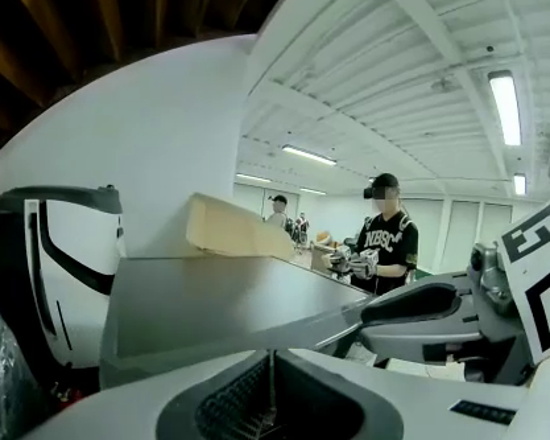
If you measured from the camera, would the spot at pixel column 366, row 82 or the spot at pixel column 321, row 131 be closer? spot at pixel column 366, row 82
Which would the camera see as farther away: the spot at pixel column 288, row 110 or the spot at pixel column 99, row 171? spot at pixel column 288, row 110
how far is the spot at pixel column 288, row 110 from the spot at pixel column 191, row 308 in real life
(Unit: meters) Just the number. 3.078
